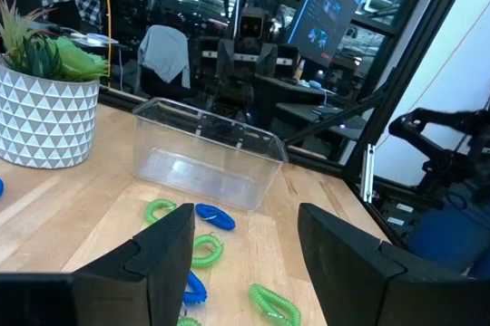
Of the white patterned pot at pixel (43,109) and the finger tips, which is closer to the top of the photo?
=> The white patterned pot at pixel (43,109) is closer to the top edge than the finger tips.
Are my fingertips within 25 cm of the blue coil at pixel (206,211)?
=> No.
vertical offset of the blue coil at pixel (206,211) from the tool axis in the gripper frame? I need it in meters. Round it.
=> The TCP, moving up or down in the end effector's frame to center on the blue coil at pixel (206,211), needs to go 0.15 m down.
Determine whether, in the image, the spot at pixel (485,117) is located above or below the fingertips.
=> In the image, the spot at pixel (485,117) is above the fingertips.
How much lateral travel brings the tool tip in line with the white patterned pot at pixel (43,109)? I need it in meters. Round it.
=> The lateral offset of the white patterned pot at pixel (43,109) from the gripper fingertips is 0.24 m to the left.
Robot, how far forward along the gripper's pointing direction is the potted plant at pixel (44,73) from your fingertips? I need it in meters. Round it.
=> Measured along the approach axis, the fingertips are short of the potted plant at pixel (44,73) by 0.28 m.
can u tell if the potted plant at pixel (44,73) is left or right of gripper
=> In the photo, the potted plant at pixel (44,73) is found to the left of the gripper.
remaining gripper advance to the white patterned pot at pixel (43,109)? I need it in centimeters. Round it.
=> Depth-wise, along the approach, the white patterned pot at pixel (43,109) lies in front of the fingers by 27 cm.
